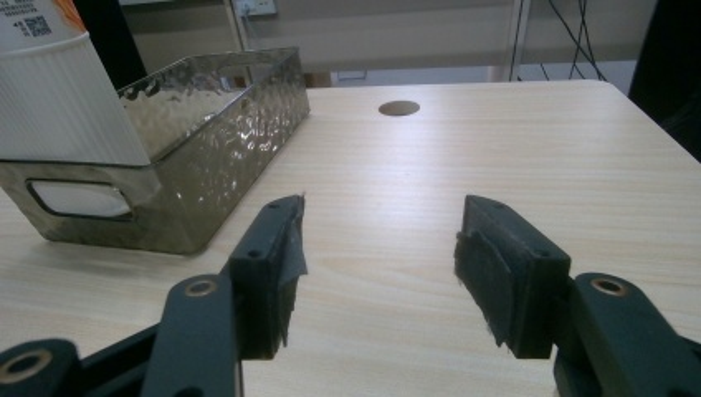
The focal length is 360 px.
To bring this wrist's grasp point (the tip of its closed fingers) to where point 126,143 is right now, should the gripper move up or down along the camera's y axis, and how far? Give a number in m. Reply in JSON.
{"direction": "up", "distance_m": 0.045}

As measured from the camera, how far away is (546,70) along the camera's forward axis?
1.52 metres

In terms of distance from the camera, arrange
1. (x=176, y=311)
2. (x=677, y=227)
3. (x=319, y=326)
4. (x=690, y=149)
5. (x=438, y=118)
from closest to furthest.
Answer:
(x=176, y=311), (x=319, y=326), (x=677, y=227), (x=438, y=118), (x=690, y=149)

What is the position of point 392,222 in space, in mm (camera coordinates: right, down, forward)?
(32, 18, 265)

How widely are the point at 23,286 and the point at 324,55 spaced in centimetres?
162.1

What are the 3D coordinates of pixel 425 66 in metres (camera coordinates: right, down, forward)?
(0.345, -0.597, 1.630)

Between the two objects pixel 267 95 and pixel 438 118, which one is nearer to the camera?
pixel 267 95

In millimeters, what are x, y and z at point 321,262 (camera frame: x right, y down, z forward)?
(-19, 42, 239)

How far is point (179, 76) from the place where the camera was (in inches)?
16.87

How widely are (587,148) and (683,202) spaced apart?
3.47 inches

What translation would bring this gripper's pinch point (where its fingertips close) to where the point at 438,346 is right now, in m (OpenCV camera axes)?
(0.037, 0.069, 0.070)

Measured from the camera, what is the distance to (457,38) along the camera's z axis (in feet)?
5.02

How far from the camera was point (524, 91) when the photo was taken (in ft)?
1.45

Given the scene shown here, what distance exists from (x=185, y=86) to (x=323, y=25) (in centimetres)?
133.1

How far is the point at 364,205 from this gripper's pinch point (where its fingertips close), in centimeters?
17.3

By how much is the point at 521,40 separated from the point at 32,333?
1.71 meters

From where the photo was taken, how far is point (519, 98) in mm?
425

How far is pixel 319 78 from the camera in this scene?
226.8cm

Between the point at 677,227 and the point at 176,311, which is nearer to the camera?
the point at 176,311

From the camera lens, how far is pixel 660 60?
107.5 cm

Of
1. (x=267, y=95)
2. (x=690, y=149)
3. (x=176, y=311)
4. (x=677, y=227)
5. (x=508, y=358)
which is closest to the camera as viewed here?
(x=176, y=311)

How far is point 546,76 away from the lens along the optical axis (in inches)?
60.20

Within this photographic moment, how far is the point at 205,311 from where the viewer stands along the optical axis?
62mm

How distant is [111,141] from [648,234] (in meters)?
0.36

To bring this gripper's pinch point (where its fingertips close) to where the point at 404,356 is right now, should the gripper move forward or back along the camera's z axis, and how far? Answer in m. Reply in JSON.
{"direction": "forward", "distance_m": 0.068}

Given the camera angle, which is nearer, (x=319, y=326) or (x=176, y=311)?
(x=176, y=311)

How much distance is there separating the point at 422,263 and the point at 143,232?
194mm
